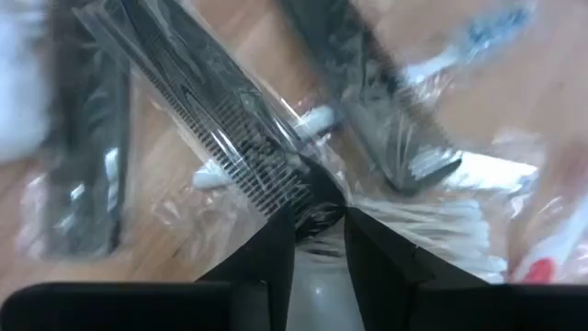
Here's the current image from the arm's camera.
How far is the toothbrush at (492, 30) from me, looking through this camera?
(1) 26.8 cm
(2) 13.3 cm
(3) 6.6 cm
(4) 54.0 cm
(2)

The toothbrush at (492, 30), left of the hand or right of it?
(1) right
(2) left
(1)

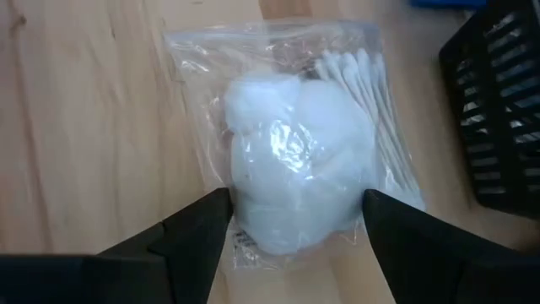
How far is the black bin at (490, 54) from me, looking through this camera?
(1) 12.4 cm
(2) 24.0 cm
(1)

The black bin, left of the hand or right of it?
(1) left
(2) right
(2)

